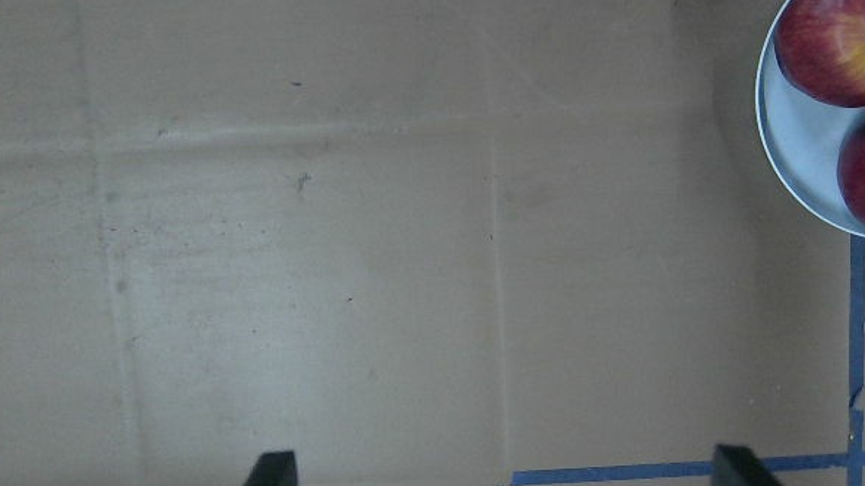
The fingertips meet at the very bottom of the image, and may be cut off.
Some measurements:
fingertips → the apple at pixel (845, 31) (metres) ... 0.313
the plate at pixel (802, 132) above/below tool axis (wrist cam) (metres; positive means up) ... +0.083
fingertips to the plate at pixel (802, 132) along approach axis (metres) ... 0.270
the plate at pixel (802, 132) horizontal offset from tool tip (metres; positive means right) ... +0.204
